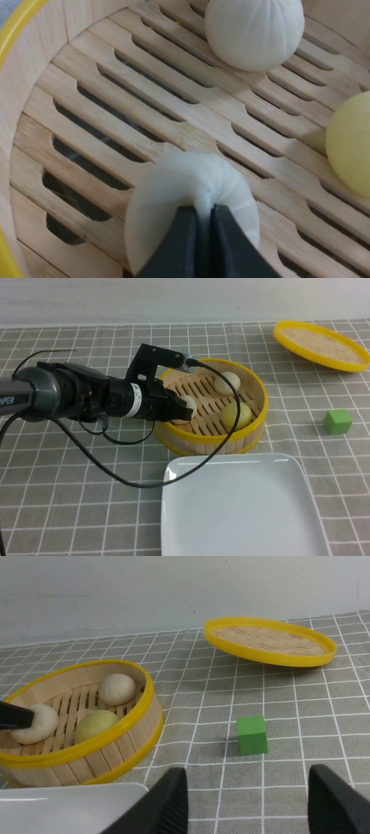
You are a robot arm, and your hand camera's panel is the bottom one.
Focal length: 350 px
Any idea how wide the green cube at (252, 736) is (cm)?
Approximately 3.4cm.

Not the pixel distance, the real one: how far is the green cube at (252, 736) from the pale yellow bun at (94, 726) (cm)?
Around 19.0cm, point to point.

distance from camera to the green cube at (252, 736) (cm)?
Estimated at 41.4cm.

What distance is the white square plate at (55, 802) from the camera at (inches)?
15.6in from the camera.

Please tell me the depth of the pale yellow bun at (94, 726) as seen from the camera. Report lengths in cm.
The pale yellow bun at (94, 726) sits about 42.2cm away.

